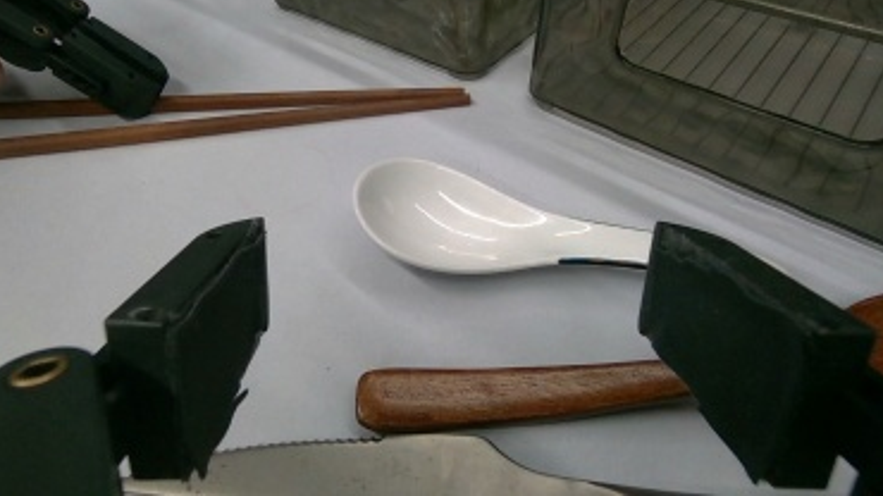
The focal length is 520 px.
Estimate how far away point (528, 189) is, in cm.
18.8
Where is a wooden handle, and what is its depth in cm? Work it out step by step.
Location: (411, 399)
Edges: (521, 368), (523, 420)
Span in pixels = √((523 - 521)² + (420 - 368)²) = 52 px
Real span ≈ 1.3 cm
Depth = focal length × real span / span in pixels = 520 × 1.3 / 52 = 13.0 cm
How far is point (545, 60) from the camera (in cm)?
20.4
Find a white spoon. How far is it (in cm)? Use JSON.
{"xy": [447, 225], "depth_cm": 17.1}
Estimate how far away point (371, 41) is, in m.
0.270
